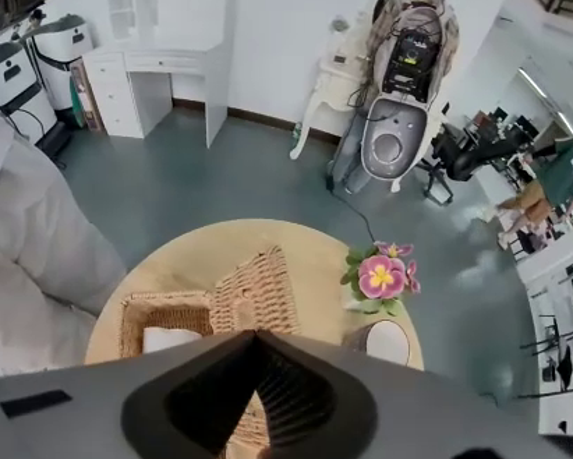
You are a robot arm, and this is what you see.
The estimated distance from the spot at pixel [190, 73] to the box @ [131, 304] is 1.43m.
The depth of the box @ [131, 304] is 0.21m.
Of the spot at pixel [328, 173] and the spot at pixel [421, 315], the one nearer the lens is the spot at pixel [421, 315].
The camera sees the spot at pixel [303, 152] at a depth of 1.76m.
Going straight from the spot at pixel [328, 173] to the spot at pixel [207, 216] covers 1.02m.
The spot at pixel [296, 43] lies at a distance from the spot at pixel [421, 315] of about 2.13m.
